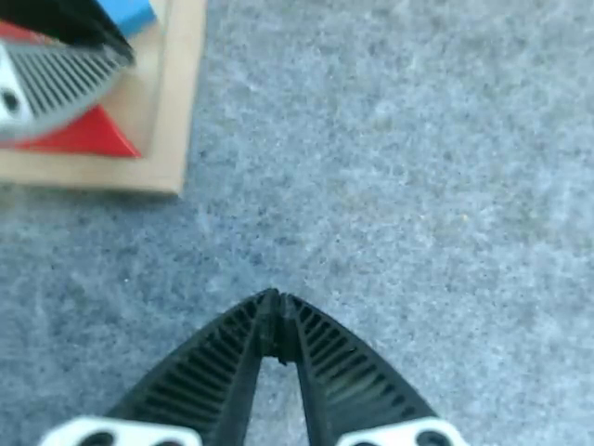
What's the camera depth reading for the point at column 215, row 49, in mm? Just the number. 148
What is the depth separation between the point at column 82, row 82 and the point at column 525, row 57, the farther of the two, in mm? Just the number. 30
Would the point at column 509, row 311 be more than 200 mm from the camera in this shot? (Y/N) N
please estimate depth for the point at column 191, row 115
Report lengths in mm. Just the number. 144
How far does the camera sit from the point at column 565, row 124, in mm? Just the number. 148
